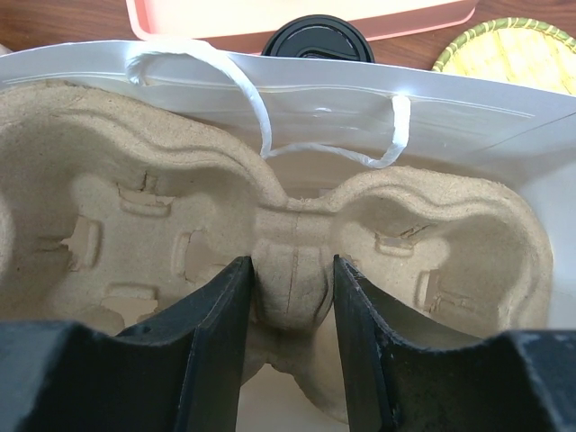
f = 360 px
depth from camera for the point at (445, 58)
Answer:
33.7 cm
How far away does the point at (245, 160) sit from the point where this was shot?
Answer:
12.4 cm
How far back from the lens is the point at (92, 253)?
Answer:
14.4 cm
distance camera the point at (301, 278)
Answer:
13.1 cm
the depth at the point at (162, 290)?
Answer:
15.3 cm
